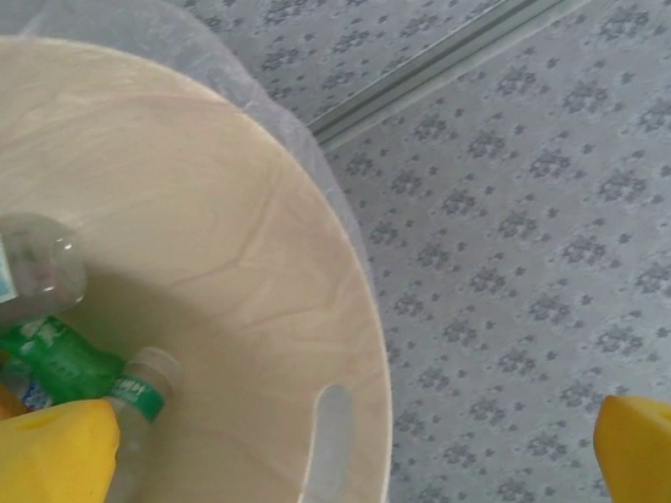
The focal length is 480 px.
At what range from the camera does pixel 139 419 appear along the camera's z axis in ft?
1.108

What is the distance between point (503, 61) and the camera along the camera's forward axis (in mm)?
610

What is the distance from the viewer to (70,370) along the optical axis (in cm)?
36.5

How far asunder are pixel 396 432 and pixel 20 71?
712 millimetres

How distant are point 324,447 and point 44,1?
251 mm

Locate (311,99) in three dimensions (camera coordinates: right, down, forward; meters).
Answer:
(-0.034, -0.216, 0.675)

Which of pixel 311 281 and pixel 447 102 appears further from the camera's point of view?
pixel 447 102

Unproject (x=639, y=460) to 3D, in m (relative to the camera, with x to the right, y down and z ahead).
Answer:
(0.051, 0.035, 0.079)

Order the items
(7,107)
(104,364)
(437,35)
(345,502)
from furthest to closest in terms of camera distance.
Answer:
1. (437,35)
2. (104,364)
3. (345,502)
4. (7,107)

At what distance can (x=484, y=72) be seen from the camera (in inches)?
24.66

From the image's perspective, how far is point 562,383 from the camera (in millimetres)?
607

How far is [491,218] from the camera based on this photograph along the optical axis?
64.1 cm

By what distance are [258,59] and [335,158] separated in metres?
0.264

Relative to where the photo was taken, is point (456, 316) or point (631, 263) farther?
point (456, 316)

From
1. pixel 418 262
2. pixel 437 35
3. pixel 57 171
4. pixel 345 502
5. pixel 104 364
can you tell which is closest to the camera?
pixel 345 502

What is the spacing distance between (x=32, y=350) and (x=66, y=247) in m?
0.091

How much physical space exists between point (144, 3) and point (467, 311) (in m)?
0.577

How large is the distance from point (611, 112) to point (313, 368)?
0.478 m

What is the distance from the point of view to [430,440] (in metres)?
0.725

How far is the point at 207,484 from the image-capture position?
0.314 meters

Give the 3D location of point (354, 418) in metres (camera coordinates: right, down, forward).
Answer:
(0.011, 0.095, 0.274)

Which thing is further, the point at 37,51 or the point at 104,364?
the point at 104,364

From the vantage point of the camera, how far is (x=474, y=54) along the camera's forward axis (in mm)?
622
